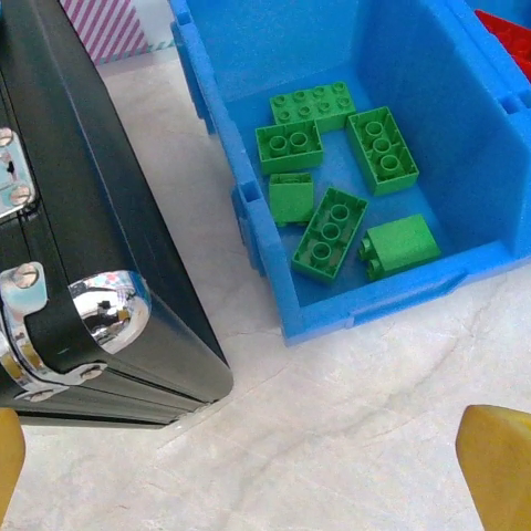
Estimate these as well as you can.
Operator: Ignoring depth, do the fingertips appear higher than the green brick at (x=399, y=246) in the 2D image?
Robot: No.
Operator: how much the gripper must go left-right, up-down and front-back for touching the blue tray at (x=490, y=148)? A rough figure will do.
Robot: 14 cm to the right, 3 cm up and 17 cm forward from the fingertips.
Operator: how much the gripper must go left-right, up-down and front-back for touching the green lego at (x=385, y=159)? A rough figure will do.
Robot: 11 cm to the right, 0 cm up and 25 cm forward from the fingertips.
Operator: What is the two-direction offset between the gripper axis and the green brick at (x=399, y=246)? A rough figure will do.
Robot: To center the green brick at (x=399, y=246) on the tool axis, the gripper moves 11 cm to the right and 4 cm down.
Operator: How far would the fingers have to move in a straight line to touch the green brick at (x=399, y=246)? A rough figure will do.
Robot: 22 cm away.
